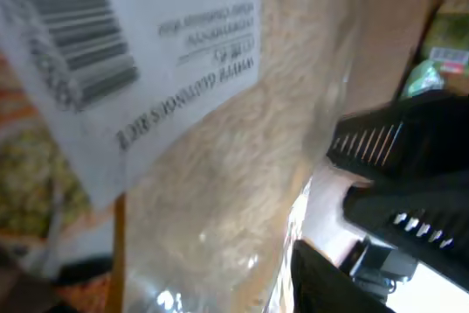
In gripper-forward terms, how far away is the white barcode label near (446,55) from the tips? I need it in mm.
227 millimeters or so.
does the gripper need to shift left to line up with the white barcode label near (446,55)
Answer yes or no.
no
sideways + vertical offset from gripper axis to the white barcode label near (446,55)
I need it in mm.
Shift 230 millimeters to the right and 39 millimeters up.
